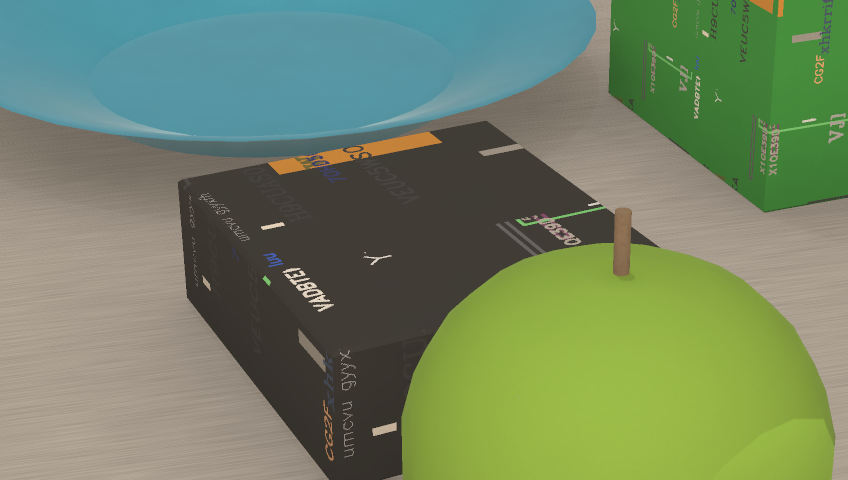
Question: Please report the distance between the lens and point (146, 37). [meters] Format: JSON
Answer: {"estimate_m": 0.549}

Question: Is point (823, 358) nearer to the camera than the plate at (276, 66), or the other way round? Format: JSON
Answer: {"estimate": "point (823, 358)"}

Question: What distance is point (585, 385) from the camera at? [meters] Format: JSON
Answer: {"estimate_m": 0.258}

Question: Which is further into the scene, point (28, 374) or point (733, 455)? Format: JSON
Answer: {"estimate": "point (28, 374)"}

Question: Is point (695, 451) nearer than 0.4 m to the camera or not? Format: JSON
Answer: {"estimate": true}

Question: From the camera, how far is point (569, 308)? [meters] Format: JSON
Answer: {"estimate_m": 0.267}

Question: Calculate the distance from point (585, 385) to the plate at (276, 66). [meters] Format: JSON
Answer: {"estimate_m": 0.284}

